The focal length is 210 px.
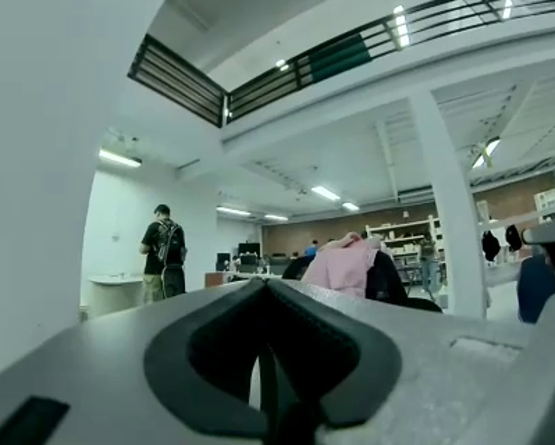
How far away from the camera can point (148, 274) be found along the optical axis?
2.335 meters

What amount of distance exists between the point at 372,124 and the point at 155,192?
134.86 inches

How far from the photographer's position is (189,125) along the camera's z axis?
2289 millimetres

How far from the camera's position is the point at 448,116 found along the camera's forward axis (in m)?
2.144

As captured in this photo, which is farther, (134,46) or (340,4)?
(340,4)

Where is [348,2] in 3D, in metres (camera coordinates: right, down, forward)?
(1.731, -4.841, 3.018)

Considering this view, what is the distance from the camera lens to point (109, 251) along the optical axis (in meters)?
2.478

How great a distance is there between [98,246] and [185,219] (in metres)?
1.572

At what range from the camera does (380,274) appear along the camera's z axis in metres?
0.539

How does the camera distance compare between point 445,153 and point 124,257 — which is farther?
point 124,257

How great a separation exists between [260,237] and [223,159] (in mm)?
5777

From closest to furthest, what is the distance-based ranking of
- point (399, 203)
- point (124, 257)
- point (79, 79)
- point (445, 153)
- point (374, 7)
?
point (79, 79)
point (445, 153)
point (124, 257)
point (374, 7)
point (399, 203)

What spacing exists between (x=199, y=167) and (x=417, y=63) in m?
3.250

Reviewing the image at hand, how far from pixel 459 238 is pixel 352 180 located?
3564 mm

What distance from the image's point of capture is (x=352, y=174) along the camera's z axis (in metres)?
4.332

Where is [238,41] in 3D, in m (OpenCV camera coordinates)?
(-0.747, -3.492, 3.084)

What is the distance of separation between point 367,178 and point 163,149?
4.235m

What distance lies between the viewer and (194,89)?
8.131 ft

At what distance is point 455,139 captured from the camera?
2770 millimetres

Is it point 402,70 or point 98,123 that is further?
point 402,70

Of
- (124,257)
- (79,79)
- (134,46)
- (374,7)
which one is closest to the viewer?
(79,79)

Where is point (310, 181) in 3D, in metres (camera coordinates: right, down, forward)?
(0.768, -0.919, 4.711)

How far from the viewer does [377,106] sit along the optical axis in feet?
5.522
